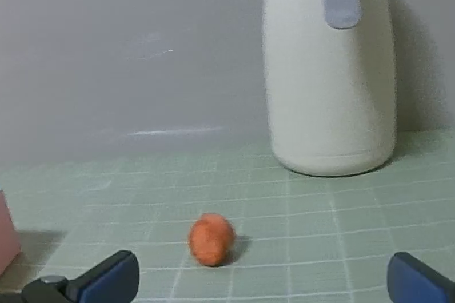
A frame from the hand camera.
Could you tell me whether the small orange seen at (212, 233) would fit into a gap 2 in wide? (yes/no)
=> yes
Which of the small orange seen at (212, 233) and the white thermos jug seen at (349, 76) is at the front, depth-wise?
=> small orange
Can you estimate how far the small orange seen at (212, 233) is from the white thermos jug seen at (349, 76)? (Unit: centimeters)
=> 17.9
